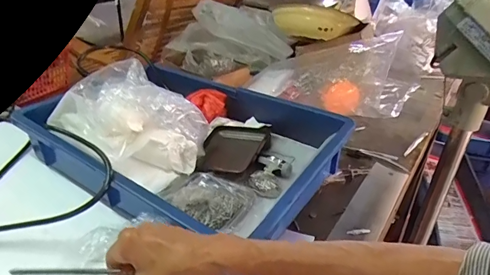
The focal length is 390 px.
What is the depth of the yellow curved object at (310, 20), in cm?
87.3
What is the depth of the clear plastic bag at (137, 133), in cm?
54.6
